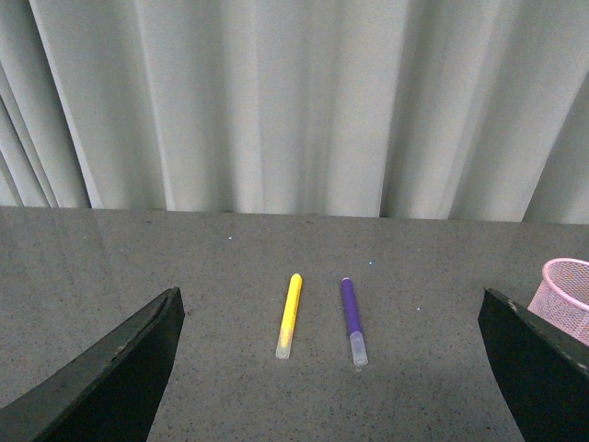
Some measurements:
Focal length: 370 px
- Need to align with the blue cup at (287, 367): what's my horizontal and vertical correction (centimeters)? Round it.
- not in view
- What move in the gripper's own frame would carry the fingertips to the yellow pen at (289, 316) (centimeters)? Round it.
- 2 centimeters left, 25 centimeters down, 25 centimeters forward
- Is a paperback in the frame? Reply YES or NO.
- NO
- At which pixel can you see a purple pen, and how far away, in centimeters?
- (353, 321), 44 centimeters
